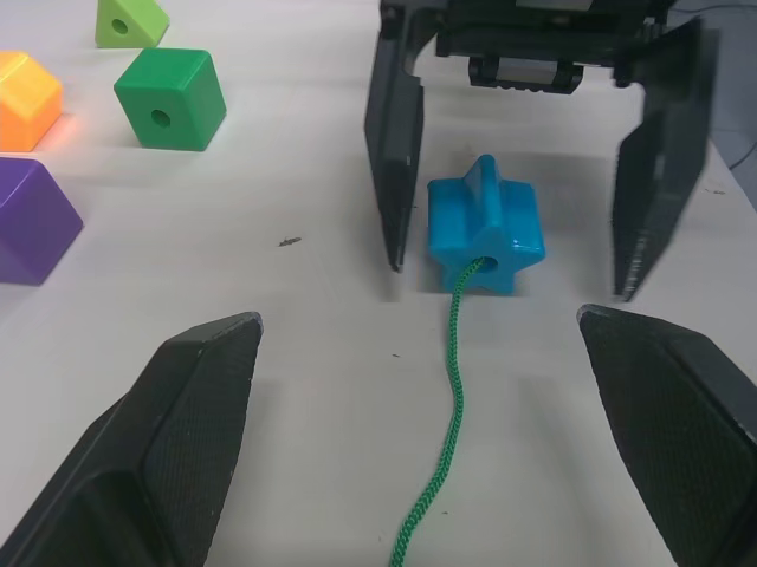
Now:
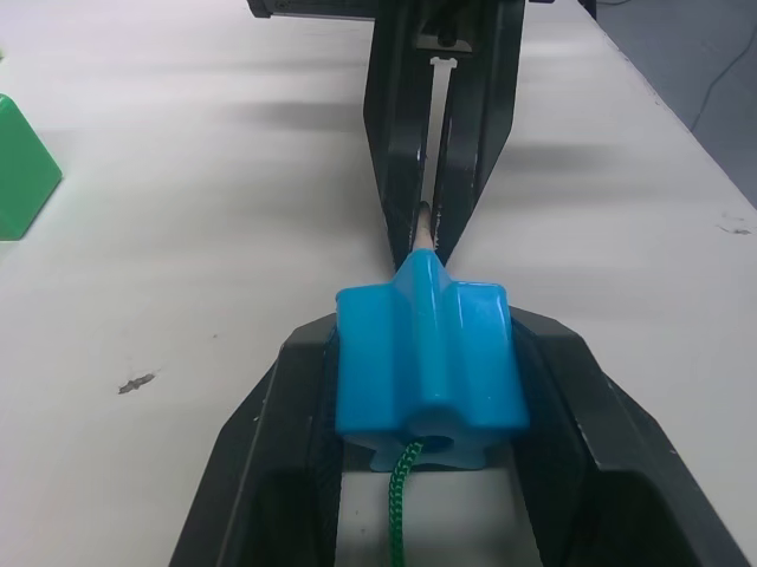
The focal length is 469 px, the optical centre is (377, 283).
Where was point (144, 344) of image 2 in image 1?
[293, 220]
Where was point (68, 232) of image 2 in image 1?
[233, 149]
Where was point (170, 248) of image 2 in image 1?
[306, 165]
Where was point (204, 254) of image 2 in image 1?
[329, 171]
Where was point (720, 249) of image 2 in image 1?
[699, 203]
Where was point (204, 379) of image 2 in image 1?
[332, 243]
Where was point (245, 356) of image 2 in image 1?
[359, 233]
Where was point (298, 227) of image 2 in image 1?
hidden
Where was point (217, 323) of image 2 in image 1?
[340, 212]
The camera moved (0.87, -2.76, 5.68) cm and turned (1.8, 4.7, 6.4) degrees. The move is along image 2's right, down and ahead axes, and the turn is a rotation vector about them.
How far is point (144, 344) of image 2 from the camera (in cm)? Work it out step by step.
Same point in image 1: (293, 220)
Lens distortion: small
Corrected for the turn = (293, 220) rotated by (-1.8, -4.7, -6.4) degrees = (247, 246)
Shift in x = 247 − 144 = 103 px
Pixels from centre = 247 − 377 = -130 px
Depth = (focal length × move right − pixels from centre × move ahead) / shift = (469 × 0.87 − (-130) × 5.68) / 103 = (408.03 − (-738.4)) / 103 = 1146.43 / 103 = 11.1 cm
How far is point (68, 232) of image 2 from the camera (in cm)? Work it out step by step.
Same point in image 1: (233, 149)
Lens distortion: small
Corrected for the turn = (233, 149) rotated by (-1.8, -4.7, -6.4) degrees = (177, 180)
Shift in x = 177 − 68 = 109 px
Pixels from centre = 177 − 377 = -200 px
Depth = (focal length × move right − pixels from centre × move ahead) / shift = (469 × 0.87 − (-200) × 5.68) / 109 = (408.03 − (-1136)) / 109 = 1544.03 / 109 = 14.2 cm
